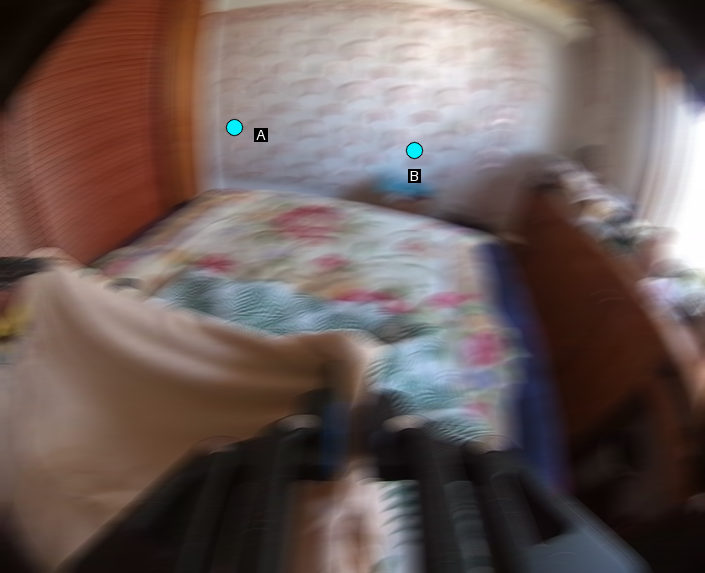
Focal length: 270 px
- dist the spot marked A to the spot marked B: 51.5 inches
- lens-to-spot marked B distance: 61.1 inches
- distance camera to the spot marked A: 61.8 inches
